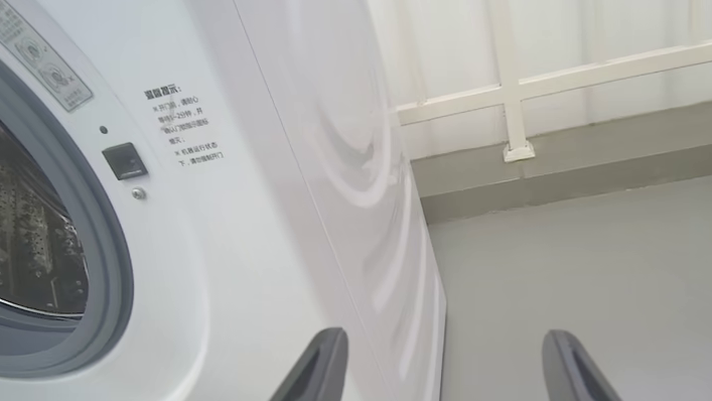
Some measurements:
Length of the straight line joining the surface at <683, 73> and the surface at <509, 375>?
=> 93.2 cm.
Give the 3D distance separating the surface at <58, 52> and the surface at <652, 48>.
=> 115.7 cm.
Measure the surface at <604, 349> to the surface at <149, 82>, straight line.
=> 64.8 cm.
